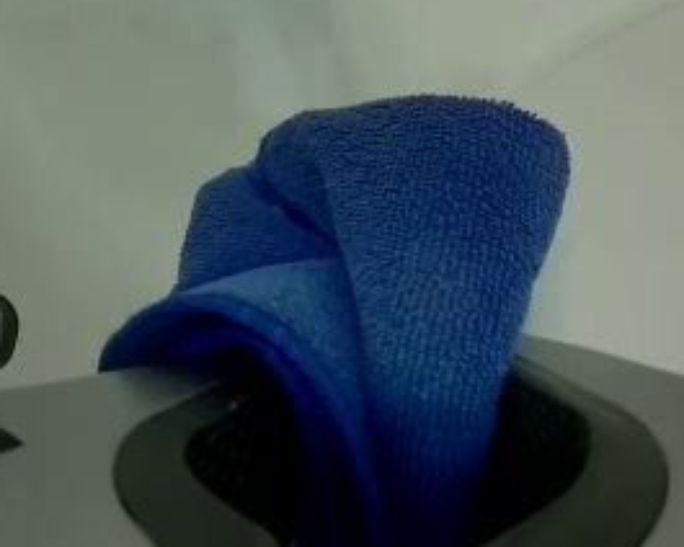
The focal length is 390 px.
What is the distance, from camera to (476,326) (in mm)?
76

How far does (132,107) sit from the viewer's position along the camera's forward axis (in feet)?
1.512

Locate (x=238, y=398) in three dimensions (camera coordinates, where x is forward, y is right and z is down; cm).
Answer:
(8.0, -2.0, 2.5)

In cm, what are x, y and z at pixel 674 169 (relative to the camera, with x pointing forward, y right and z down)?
(27.5, 30.5, -7.5)

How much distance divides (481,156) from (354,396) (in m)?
0.057

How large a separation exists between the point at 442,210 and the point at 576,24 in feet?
1.127

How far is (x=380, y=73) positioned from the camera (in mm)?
450

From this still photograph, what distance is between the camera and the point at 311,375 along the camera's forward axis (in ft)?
0.256

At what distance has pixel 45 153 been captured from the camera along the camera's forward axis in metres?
0.405

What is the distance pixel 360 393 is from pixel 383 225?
1.39 inches

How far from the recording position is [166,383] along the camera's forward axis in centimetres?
8.0

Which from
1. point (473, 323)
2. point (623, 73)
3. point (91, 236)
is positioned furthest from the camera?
point (91, 236)

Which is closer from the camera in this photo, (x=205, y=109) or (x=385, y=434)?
(x=385, y=434)

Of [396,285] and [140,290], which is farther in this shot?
[140,290]

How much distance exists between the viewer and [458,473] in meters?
0.083

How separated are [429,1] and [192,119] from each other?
36.4 centimetres

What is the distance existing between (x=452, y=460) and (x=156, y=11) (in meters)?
0.599

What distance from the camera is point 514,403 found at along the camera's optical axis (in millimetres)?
85

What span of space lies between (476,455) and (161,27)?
0.592m

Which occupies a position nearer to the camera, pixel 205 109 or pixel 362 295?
pixel 362 295

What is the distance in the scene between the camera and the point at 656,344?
351 mm

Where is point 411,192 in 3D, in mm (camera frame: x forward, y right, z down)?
(83, 15, -17)

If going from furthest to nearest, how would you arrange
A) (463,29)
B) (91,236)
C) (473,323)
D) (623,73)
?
(91,236) > (463,29) > (623,73) > (473,323)
